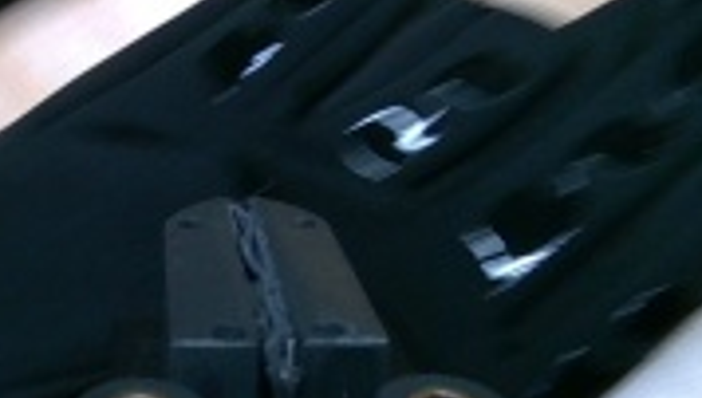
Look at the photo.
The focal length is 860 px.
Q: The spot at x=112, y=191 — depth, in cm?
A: Around 13.7 centimeters
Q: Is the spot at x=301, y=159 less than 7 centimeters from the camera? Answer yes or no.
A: No
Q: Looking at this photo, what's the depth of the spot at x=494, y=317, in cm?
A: Around 12.6 centimeters
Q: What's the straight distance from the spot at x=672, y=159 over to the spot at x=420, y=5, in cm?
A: Around 5.1 centimeters
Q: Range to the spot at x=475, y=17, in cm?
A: Around 16.5 centimeters
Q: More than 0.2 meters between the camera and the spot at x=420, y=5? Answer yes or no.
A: No
